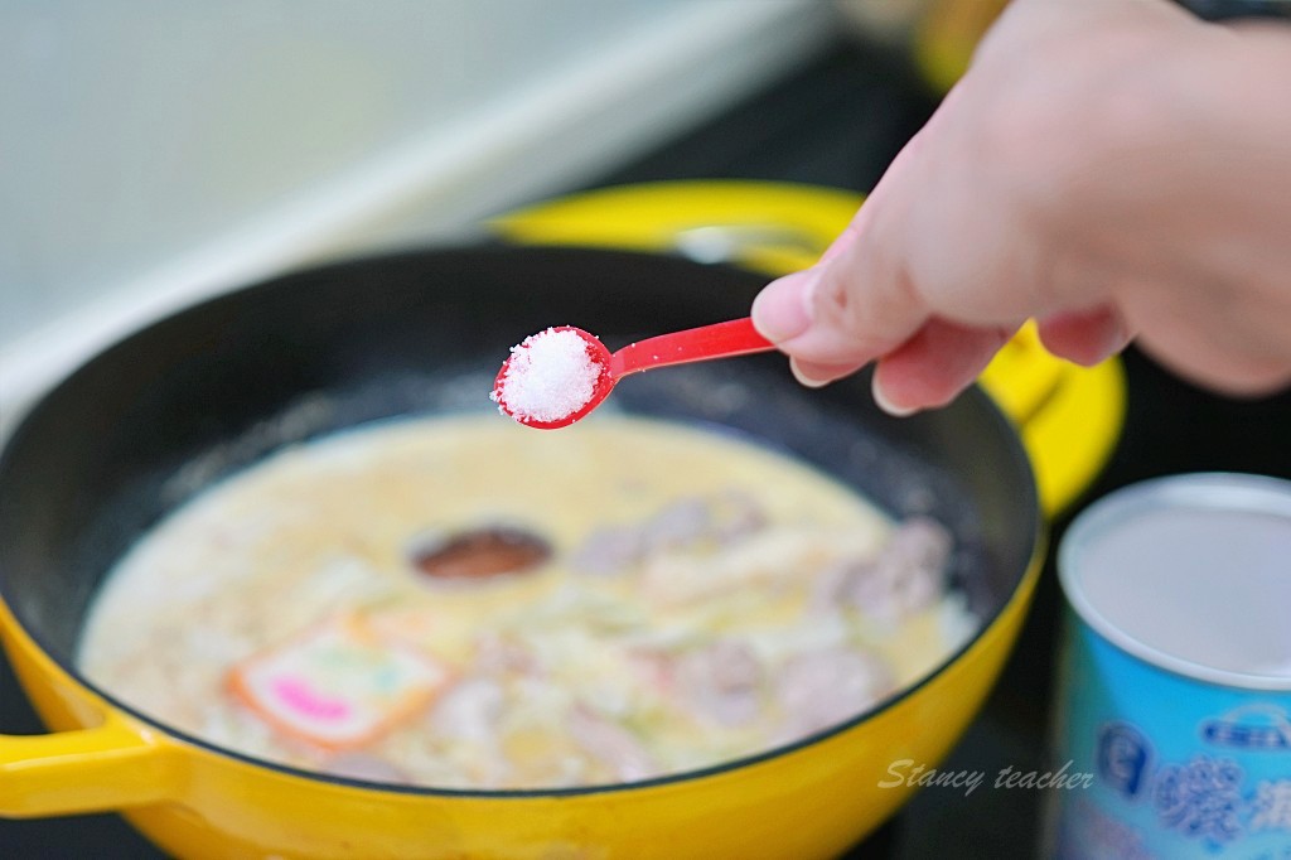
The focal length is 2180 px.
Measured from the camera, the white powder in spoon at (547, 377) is 44.5 cm away.
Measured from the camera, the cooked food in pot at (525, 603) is 63.1 cm away.
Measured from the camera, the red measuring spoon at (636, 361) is 44.4 cm away.
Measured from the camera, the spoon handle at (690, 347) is 44.3 cm away.
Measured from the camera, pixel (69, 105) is 74.8 cm away.
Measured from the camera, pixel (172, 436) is 66.8 cm away.
